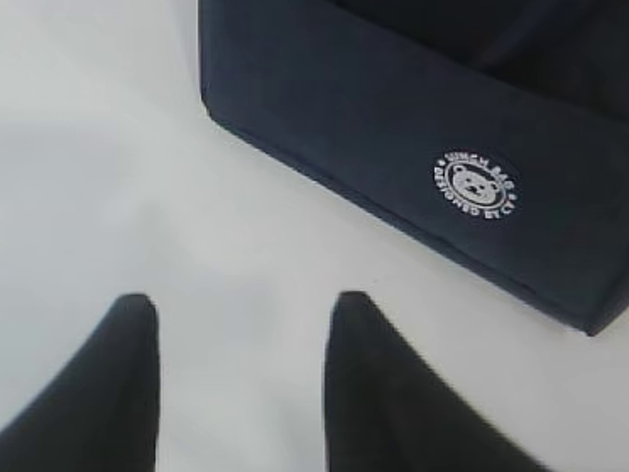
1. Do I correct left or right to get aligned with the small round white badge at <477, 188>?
Right.
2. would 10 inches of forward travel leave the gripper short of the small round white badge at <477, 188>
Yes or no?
No.
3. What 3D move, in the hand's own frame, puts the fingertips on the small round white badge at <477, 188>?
3.8 inches to the right, 2.6 inches down, 7.8 inches forward.
